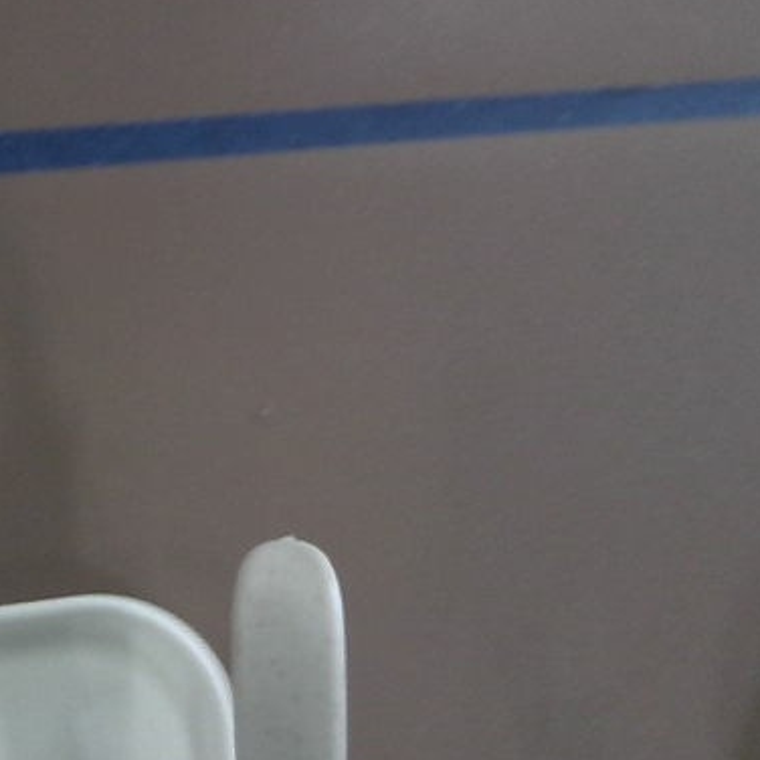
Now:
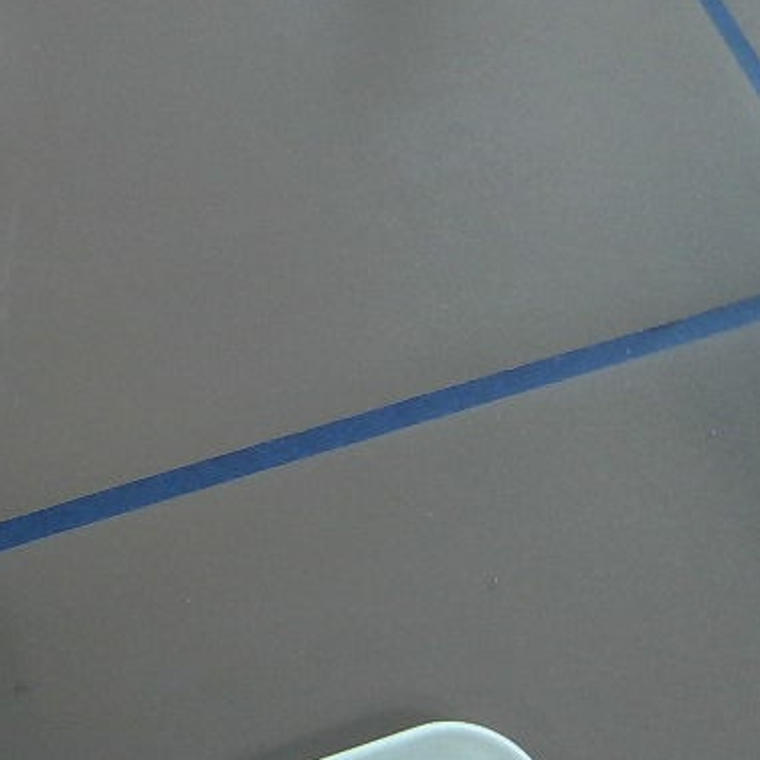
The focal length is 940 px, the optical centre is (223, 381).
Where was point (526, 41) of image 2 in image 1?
out of view
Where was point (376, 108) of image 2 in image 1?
out of view
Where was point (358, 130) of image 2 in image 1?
out of view
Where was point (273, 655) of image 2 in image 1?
out of view
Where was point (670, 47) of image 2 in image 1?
out of view
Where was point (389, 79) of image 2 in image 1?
out of view
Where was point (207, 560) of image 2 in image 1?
out of view
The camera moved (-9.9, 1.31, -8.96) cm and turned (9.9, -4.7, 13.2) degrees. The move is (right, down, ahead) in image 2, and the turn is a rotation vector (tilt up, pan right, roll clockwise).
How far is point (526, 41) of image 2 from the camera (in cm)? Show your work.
Match in image 1: out of view, so can't triangulate
Estimated depth ≈ 40.6 cm
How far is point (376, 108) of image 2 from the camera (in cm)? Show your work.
Match in image 1: out of view, so can't triangulate
Estimated depth ≈ 39.1 cm
